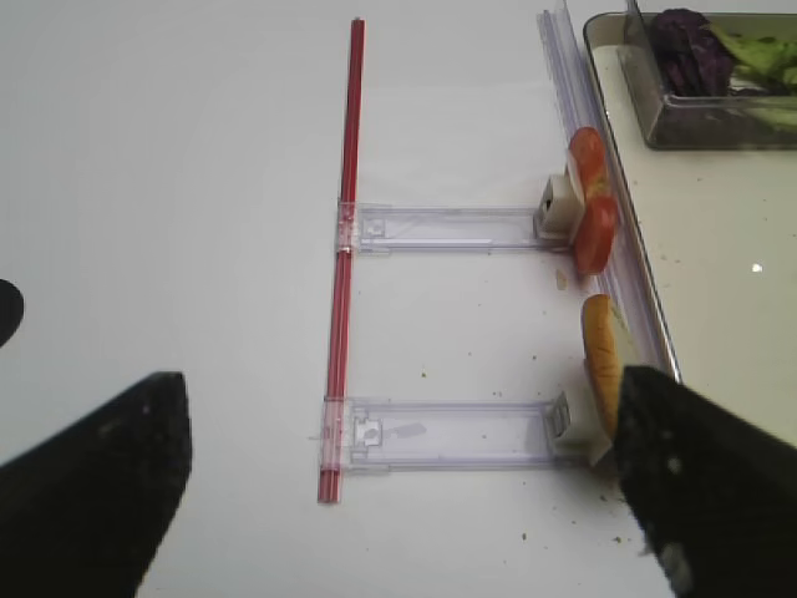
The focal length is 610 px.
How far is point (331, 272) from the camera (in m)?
0.390
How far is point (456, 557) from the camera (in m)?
0.300
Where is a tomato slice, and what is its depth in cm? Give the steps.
Location: (593, 242)
Edges: (586, 274), (603, 196)
Span in pixels = sqrt((603 - 586)**2 + (274 - 196)**2) = 80 px
Real span ~ 4.6 cm
Depth = focal length * real span / span in pixels = 610 * 4.6 / 80 = 35.1 cm
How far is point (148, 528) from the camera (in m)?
0.104
